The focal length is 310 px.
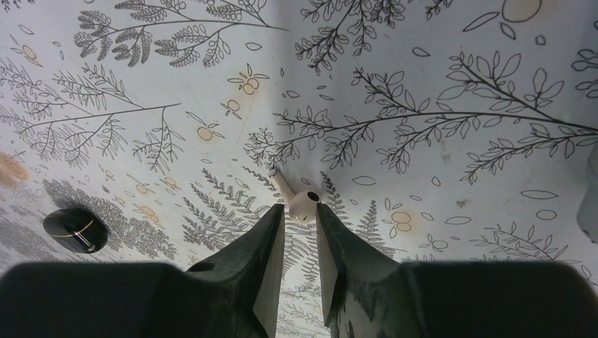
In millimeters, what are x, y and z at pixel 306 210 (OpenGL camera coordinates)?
(2, -19, -152)

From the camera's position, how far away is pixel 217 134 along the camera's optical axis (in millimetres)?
153

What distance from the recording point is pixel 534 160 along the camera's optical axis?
0.355 feet

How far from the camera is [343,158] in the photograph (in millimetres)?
136

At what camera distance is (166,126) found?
0.162 metres

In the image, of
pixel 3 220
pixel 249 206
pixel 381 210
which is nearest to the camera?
pixel 381 210

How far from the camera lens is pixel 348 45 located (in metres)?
0.105

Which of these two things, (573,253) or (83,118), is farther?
(83,118)

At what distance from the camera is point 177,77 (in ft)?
0.456

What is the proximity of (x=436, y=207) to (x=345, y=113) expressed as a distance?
0.195 feet

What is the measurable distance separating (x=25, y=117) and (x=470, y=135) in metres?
0.268

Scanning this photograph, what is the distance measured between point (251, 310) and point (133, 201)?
197 millimetres

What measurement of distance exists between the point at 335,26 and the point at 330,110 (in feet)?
0.104

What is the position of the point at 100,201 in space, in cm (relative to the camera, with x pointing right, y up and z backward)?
(-16.2, -2.3, -24.4)

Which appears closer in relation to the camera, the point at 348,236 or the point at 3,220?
the point at 348,236

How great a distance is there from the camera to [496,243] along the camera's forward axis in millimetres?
137

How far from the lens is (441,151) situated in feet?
0.388
